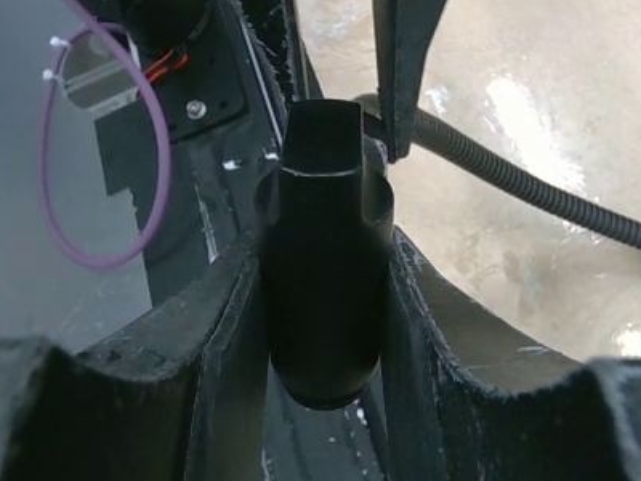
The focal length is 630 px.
(1) Grasp planning: width of the end fitting seen at column 327, row 231? Use a full sentence.
Solution: In reality, the end fitting seen at column 327, row 231 is 0.02 m wide.
(2) Which is the far one, the hose seen at column 608, row 223 or the end fitting seen at column 327, row 231? Use a full sentence.
Solution: Measured from the camera, the farther of the hose seen at column 608, row 223 and the end fitting seen at column 327, row 231 is the hose.
(3) What distance is there between the hose seen at column 608, row 223 and the end fitting seen at column 327, row 231? Use a full sentence.
Solution: The real-world distance between the hose seen at column 608, row 223 and the end fitting seen at column 327, row 231 is approximately 0.26 m.
